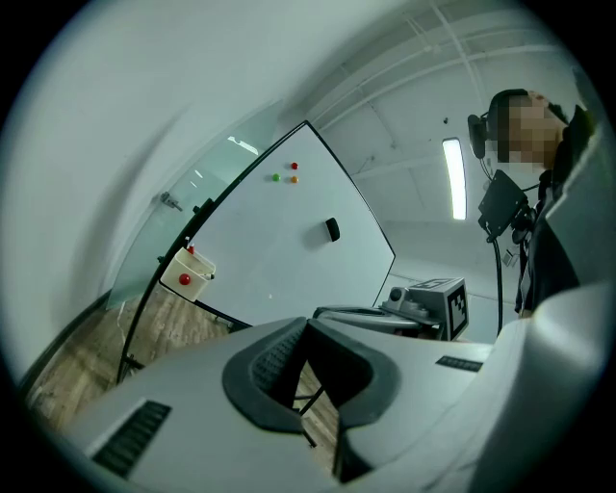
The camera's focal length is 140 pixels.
If I'm looking through this camera, how far away is point (416, 258)? Roughly is fine.
2.5 meters from the camera.
Point (253, 269) or point (398, 231), farther from camera?
Probably point (398, 231).
Tell me the distance between the camera and point (359, 175). Roughly is fine.
Maybe 2.5 meters.
depth from camera for point (386, 208)
Roughly is fine.
Somewhere near 2.9 meters.
what is the distance from camera to point (335, 131) minus the distance to point (429, 295)
Roughly is fine.
Roughly 1.9 meters farther from the camera.
distance from point (398, 231) to point (359, 175)? Roughly is fine.
It comes to 1.5 meters.
